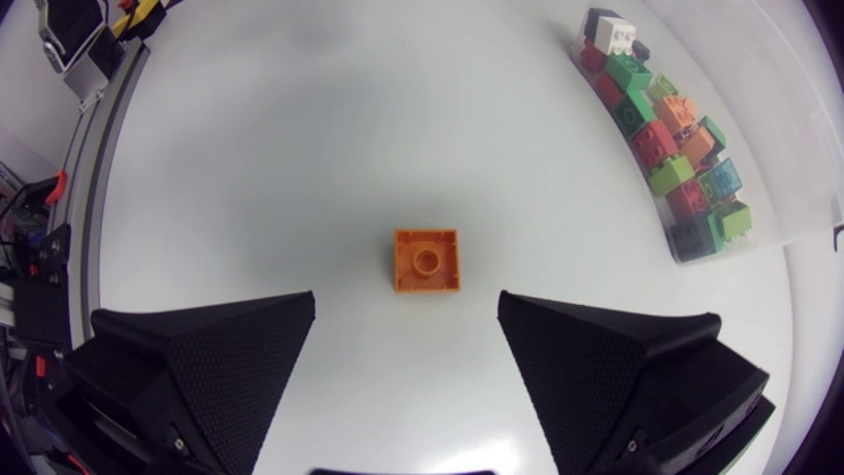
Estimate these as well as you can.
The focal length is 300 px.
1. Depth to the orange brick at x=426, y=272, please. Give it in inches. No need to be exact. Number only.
6
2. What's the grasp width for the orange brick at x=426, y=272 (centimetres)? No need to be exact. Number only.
3
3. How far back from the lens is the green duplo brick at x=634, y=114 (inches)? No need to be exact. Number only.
7
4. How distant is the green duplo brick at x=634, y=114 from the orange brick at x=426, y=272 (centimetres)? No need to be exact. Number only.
21
